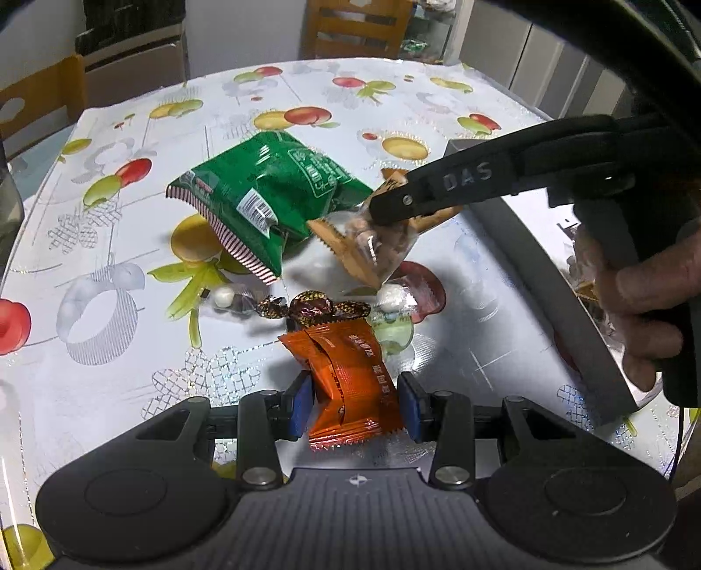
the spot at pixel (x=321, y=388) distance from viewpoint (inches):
5
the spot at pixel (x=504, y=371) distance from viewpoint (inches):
8
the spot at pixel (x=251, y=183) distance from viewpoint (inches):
8
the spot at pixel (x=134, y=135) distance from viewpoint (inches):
13
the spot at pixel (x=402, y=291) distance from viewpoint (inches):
9
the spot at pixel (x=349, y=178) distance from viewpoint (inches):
9
